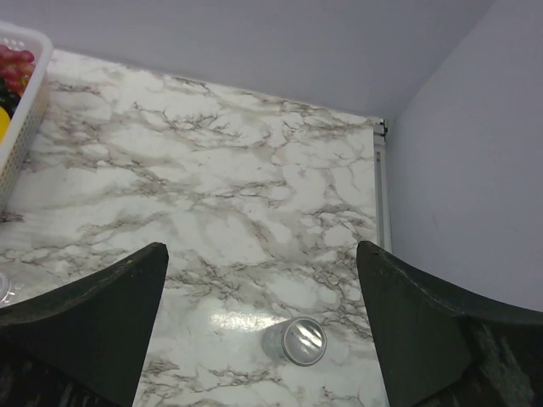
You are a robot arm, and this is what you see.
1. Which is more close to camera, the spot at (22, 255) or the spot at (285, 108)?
The spot at (22, 255).
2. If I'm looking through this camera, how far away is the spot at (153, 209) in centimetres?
52.7 centimeters.
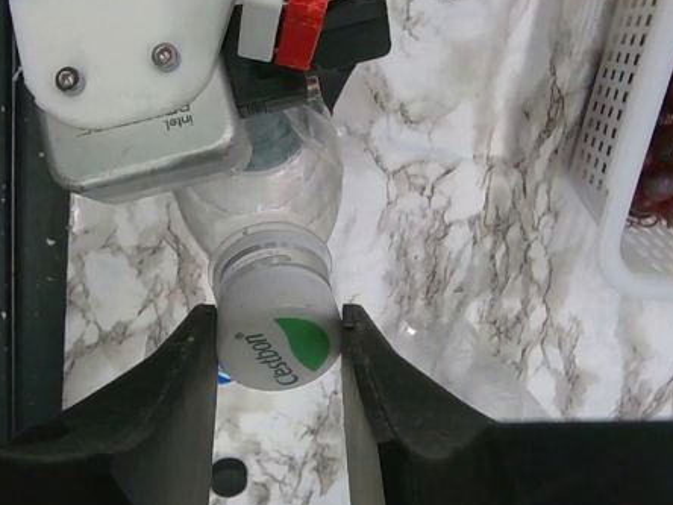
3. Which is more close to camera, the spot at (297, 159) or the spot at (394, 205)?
The spot at (297, 159).
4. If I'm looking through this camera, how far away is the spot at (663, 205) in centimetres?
37.5 centimeters.
